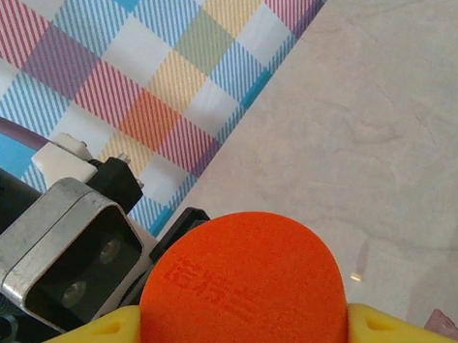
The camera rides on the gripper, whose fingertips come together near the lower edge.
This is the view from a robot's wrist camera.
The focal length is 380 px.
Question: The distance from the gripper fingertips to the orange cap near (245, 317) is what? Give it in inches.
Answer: 0.5 inches

